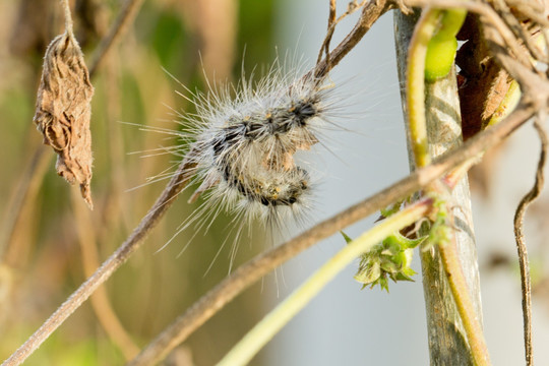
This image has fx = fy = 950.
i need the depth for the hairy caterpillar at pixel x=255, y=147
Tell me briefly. 5.3 in, roughly.
